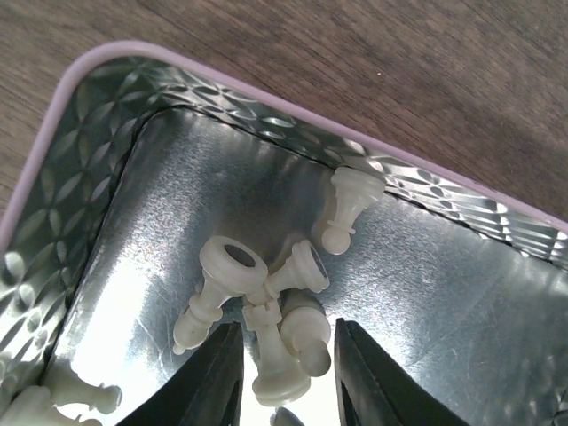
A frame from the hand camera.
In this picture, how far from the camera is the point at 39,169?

In camera coordinates, the point at 39,169 has a depth of 6.0 cm.

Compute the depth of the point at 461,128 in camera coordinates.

Seen from the camera, the point at 461,128 lies at a depth of 11.9 cm.

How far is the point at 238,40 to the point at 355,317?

Between the point at 238,40 and the point at 355,317, the distance is 9.7 cm.

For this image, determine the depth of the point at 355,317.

The point at 355,317 sits 11.6 cm from the camera.

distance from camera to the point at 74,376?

Measured from the camera, the point at 74,376 is 10.5 cm away.

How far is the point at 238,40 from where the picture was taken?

The point at 238,40 has a depth from the camera of 10.9 cm.

